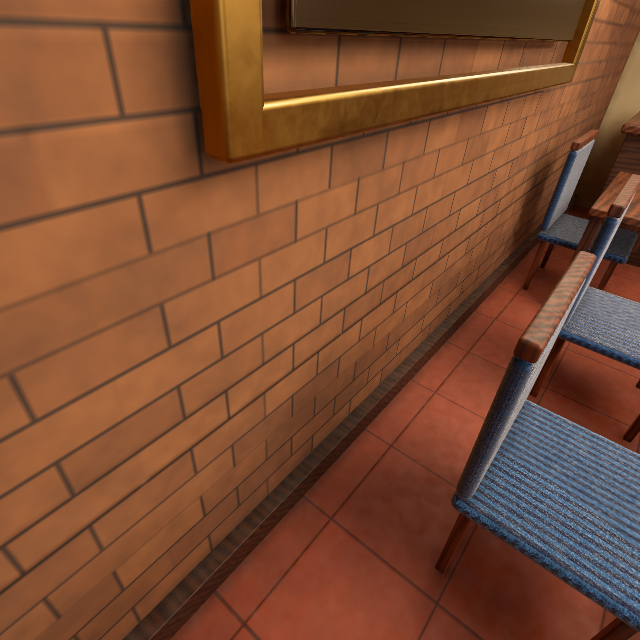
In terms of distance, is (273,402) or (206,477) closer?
(206,477)

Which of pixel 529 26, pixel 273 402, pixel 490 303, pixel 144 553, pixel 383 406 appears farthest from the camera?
pixel 490 303

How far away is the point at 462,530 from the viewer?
4.237 feet

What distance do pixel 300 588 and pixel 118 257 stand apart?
1.268 meters

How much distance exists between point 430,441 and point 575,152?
6.534 ft

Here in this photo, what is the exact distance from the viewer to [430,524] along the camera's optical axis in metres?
1.608

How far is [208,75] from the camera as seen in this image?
2.008 feet

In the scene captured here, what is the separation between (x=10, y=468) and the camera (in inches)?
27.23

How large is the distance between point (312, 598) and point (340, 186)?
1.316 m

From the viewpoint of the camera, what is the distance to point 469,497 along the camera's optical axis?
1.169 meters

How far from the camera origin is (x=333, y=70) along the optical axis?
908 mm

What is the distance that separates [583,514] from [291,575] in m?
0.947

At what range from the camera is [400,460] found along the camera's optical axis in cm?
183.8

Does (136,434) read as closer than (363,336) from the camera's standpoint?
Yes

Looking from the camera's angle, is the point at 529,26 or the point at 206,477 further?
the point at 529,26

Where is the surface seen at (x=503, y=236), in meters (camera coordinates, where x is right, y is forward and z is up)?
(1.273, 2.874, 0.579)

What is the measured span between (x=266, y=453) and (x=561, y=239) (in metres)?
2.486

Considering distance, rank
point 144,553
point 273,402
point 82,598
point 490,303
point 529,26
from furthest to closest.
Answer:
point 490,303 → point 529,26 → point 273,402 → point 144,553 → point 82,598

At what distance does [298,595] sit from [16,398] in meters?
1.158

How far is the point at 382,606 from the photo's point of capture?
137.3 centimetres

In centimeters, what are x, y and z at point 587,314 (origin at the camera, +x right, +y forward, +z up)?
(132.1, 204.7, 2.7)

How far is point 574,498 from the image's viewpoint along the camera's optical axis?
4.026 ft

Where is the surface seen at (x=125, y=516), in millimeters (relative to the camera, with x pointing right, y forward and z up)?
(-454, 967, -458)
